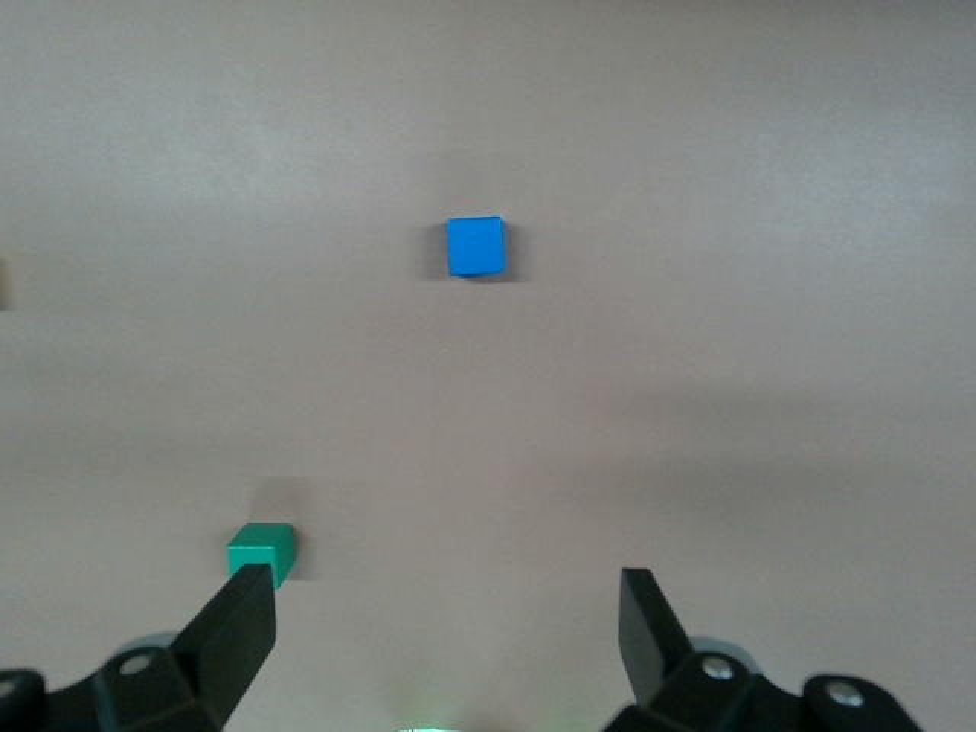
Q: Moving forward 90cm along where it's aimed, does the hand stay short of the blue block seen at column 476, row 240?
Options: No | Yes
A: No
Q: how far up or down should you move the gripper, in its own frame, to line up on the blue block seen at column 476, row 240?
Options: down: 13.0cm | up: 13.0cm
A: up: 13.0cm
